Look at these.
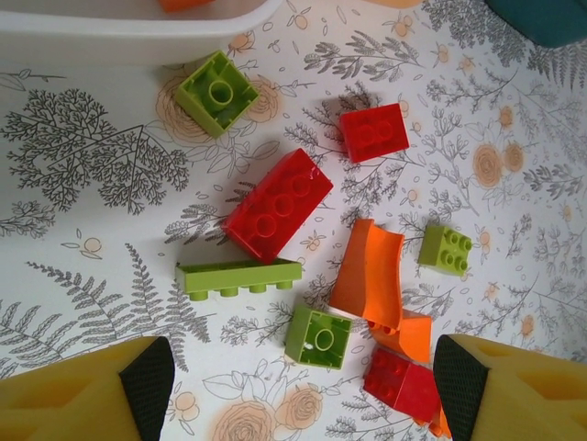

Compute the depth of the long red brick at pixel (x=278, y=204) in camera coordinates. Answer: 20.4 cm
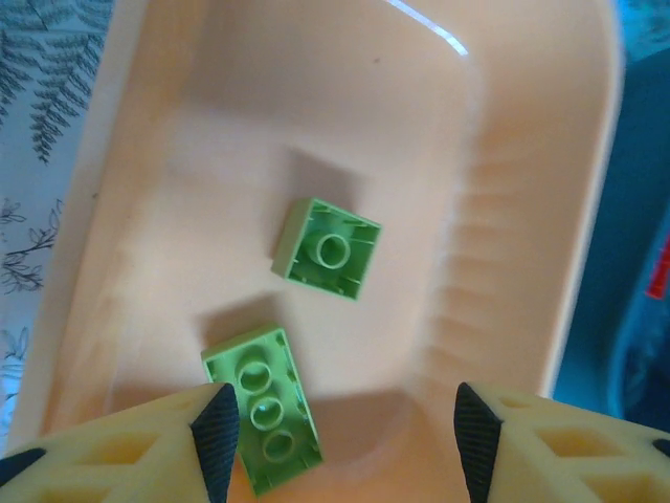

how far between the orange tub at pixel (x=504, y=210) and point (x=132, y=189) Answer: 15.2 cm
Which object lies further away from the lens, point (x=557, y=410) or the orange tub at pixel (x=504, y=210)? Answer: the orange tub at pixel (x=504, y=210)
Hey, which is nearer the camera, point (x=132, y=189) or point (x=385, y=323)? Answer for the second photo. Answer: point (x=132, y=189)
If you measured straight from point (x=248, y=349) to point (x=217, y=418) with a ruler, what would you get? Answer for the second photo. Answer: 7.9 cm
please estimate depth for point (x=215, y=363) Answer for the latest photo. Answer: 15.3 cm
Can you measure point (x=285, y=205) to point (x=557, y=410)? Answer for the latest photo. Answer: 12.2 cm
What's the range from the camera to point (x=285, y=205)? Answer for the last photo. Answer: 16.7 cm
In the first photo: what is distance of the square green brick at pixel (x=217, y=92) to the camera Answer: 19.3 cm
